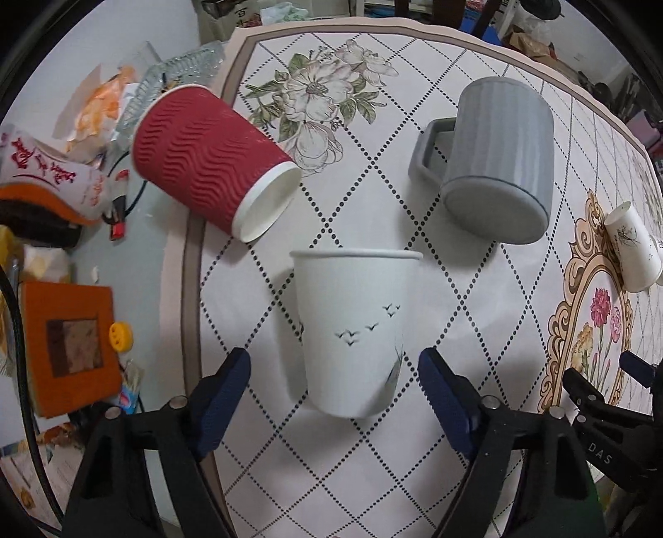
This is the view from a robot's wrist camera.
Give me the depth of the patterned tablecloth at (323, 464). [mm] Return JSON.
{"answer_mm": 169}
For this image, determine the depth of the red ribbed cup at (207, 162). [mm] Return JSON.
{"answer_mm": 121}
Estimate how far the patterned tablecloth at (323, 464) lies from the spot at pixel (380, 83) in the physical scene. [mm] Return JSON.
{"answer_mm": 345}
How far away does the grey mug at (497, 157) sit from the point where this was shot? [mm] Return JSON.
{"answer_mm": 105}
Compute the depth of the spot at pixel (136, 188) in camera coordinates. [mm] Return JSON.
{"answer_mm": 202}
Find the depth of the spot at pixel (286, 467). [mm] Return JSON.
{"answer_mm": 171}
is the spot at pixel (339, 342) nearer to camera compared to the spot at pixel (409, 373)
Return JSON.
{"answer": true}
From the camera's point of view, is the spot at pixel (431, 461) or the spot at pixel (232, 399) farther away? Return JSON.
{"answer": "spot at pixel (431, 461)"}
